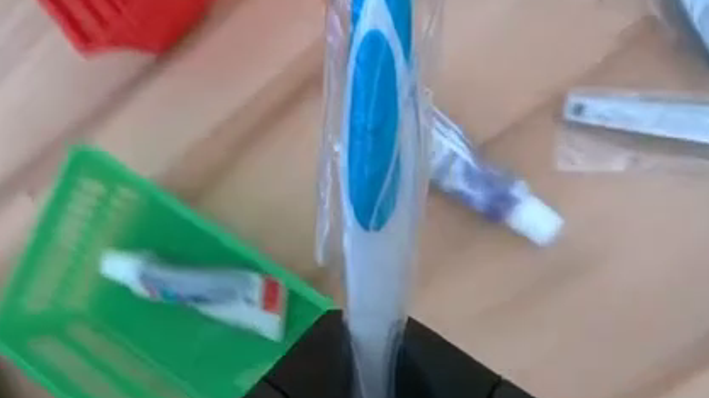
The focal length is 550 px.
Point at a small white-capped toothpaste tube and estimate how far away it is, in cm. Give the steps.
Location: (238, 296)
Endpoints: (103, 253), (284, 312)
Apparent span = √((284 - 103)² + (312 - 253)²) = 190 px
True span ≈ 10.4 cm
Depth = focal length × true span / apparent span = 550 × 10.4 / 190 = 30.1 cm
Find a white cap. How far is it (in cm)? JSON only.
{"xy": [534, 220], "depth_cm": 24.0}
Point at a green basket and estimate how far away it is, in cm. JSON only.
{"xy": [145, 364], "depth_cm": 31.2}
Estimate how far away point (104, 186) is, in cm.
26.1
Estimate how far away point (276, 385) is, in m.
0.074
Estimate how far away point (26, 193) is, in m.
0.335
